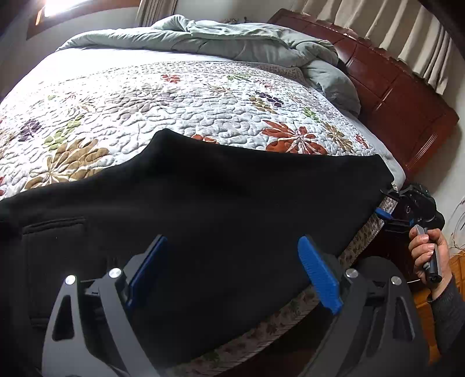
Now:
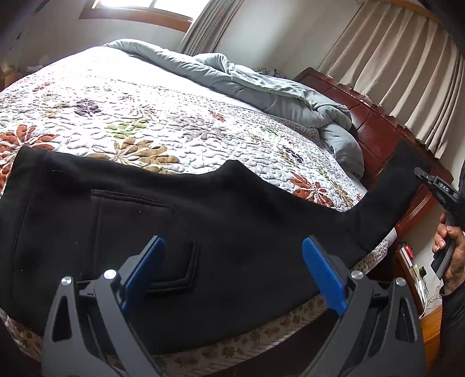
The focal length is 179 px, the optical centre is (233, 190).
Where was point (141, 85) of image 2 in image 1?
[90, 75]
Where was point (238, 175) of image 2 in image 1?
[171, 148]
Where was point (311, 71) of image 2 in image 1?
[284, 12]
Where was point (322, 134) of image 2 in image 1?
[306, 72]
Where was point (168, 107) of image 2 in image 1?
[111, 88]
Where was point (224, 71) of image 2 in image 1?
[184, 30]
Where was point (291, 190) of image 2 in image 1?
[264, 145]
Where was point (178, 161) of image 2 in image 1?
[107, 153]
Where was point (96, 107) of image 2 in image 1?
[38, 124]
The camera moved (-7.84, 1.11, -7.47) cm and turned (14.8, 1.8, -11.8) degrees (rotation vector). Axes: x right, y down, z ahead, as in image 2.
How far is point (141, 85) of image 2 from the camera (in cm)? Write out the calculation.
In image 1: (90, 75)
Lens distortion: too large to triangulate
Estimated depth: about 52.0 cm
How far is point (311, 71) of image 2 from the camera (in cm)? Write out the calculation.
In image 1: (284, 12)
Lens distortion: too large to triangulate
Estimated depth: about 154.7 cm
